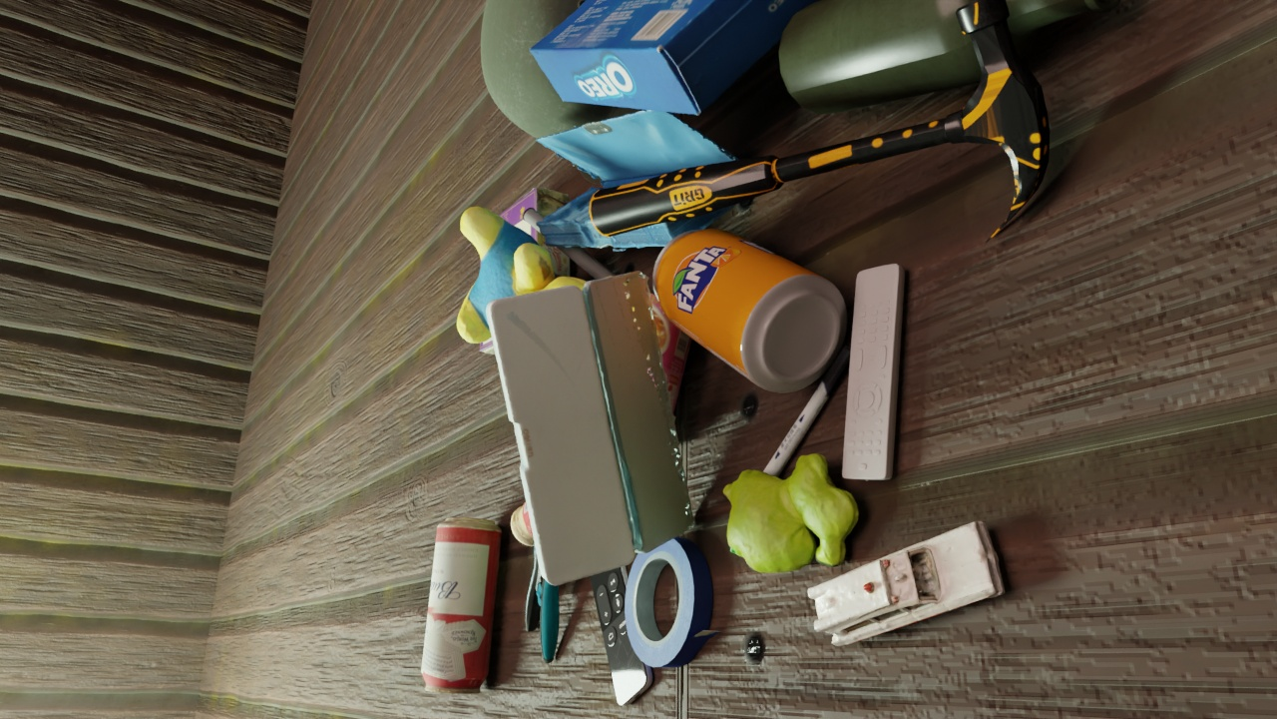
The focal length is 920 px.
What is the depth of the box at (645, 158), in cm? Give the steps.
Opposite edges: (545, 214), (724, 213)
Physical size ≈ 15.0 cm
Size in the image = √((724 − 545)² + (214 − 213)²) = 179 px
Depth = focal length × physical size ÷ size in the image = 920 × 15.0 ÷ 179 = 77.1 cm
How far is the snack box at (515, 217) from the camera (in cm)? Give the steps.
Opposite edges: (518, 199), (492, 353)
Physical size ≈ 16.7 cm
Size in the image = √((518 − 492)² + (353 − 199)²) = 156 px
Depth = focal length × physical size ÷ size in the image = 920 × 16.7 ÷ 156 = 98.5 cm
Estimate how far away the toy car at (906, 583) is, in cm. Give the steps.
Opposite edges: (815, 614), (996, 555)
Physical size ≈ 10.2 cm
Size in the image = √((996 − 815)² + (614 − 555)²) = 190 px
Depth = focal length × physical size ÷ size in the image = 920 × 10.2 ÷ 190 = 49.4 cm
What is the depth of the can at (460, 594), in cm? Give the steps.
Opposite edges: (469, 518), (453, 691)
Physical size ≈ 17.7 cm
Size in the image = √((469 − 453)² + (691 − 518)²) = 174 px
Depth = focal length × physical size ÷ size in the image = 920 × 17.7 ÷ 174 = 93.6 cm
